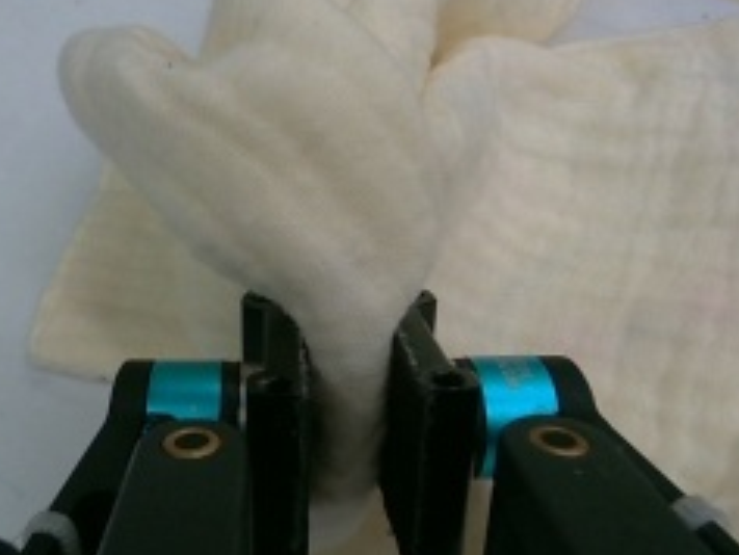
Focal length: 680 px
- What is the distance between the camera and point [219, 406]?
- About 79 mm
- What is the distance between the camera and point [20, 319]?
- About 143 mm
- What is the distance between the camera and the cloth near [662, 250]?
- About 141 mm
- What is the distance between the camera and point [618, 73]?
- About 147 mm
